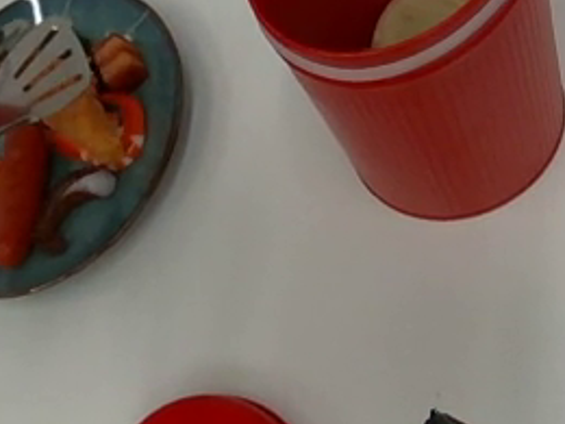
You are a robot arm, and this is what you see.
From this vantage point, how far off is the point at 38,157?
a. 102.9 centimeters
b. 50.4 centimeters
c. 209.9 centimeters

b.

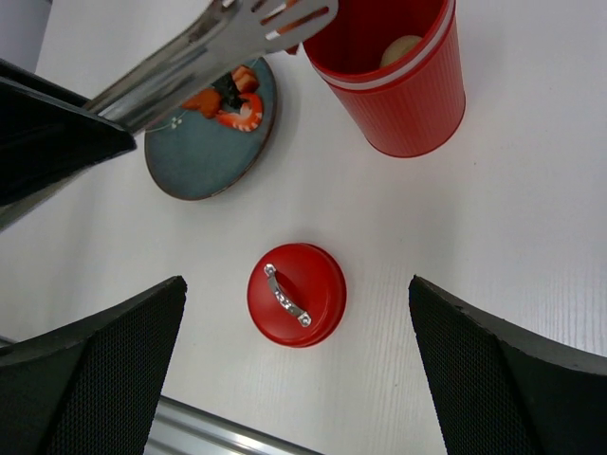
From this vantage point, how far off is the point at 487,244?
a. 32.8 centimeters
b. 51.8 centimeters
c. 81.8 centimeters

a.

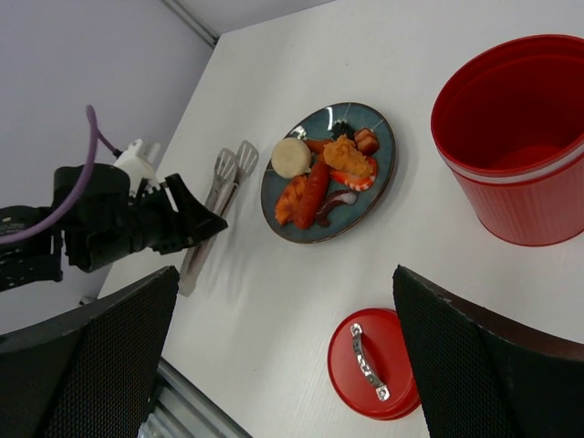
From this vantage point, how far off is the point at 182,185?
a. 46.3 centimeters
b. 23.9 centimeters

a.

